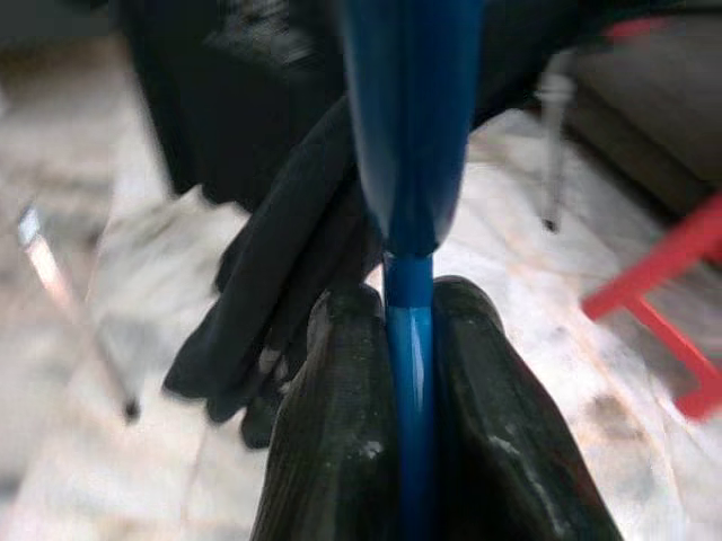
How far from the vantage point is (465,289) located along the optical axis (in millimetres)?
84

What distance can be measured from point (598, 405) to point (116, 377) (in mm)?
973

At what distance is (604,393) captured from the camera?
100.9 centimetres

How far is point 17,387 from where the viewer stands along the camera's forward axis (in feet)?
2.792

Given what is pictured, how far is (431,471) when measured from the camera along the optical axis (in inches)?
2.68

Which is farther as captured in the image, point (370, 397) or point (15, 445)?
point (15, 445)

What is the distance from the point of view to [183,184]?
823mm

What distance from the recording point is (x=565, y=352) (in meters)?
1.049

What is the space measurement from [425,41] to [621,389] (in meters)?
1.156

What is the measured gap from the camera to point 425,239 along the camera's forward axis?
0.070 metres

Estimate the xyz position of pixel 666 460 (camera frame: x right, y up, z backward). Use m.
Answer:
(0.628, -0.400, -0.951)

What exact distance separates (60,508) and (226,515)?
10.72 inches

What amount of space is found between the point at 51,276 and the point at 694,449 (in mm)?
1270

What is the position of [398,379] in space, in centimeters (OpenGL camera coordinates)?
(0.5, -1.7, -7.2)

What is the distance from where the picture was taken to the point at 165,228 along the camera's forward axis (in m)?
1.087

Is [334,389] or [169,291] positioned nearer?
[334,389]

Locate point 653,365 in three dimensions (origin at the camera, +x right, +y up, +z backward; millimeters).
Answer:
(675, -226, -1066)

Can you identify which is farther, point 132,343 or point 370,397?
point 132,343

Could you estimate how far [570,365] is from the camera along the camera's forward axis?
1.031m

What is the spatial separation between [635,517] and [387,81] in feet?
3.585
